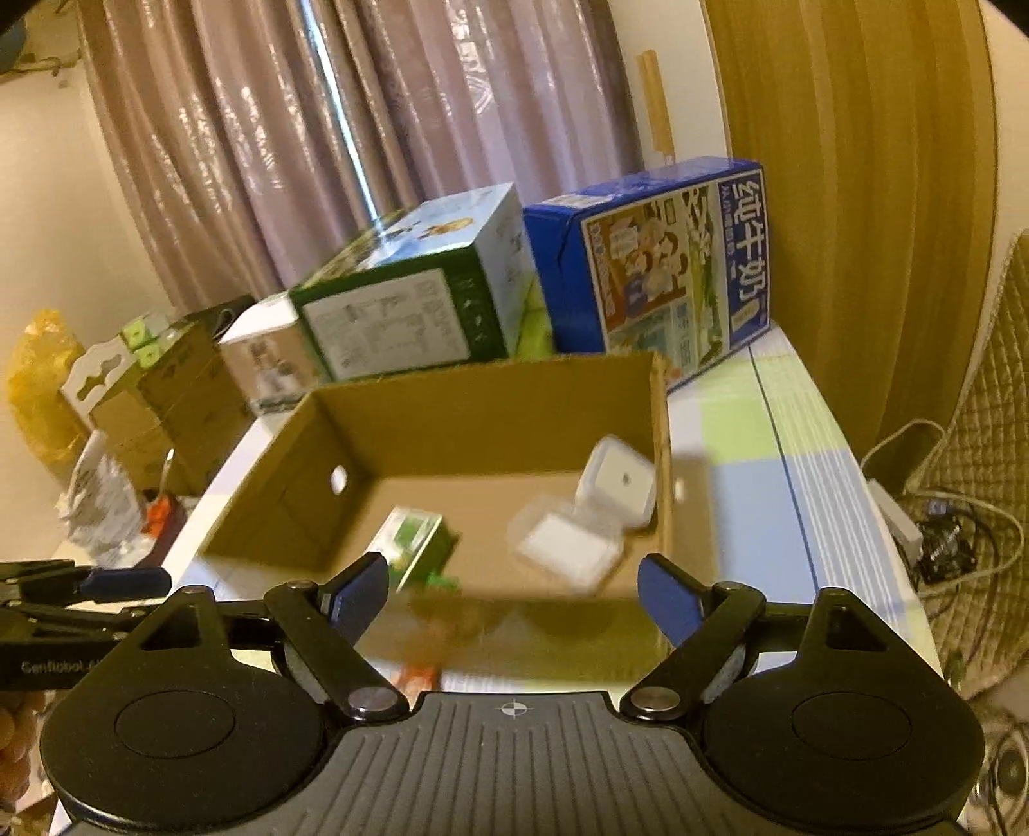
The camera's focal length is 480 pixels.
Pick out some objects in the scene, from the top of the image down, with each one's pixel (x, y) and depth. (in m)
1. blue milk carton box: [672, 261], 0.436 m
2. green and white box: [446, 280], 0.401 m
3. brown cardboard box: [188, 402], 1.135 m
4. open cardboard box: [471, 445], 0.463 m
5. white power strip: [901, 527], 0.538 m
6. clear plastic container: [577, 545], 0.396 m
7. green and white box: [415, 545], 0.404 m

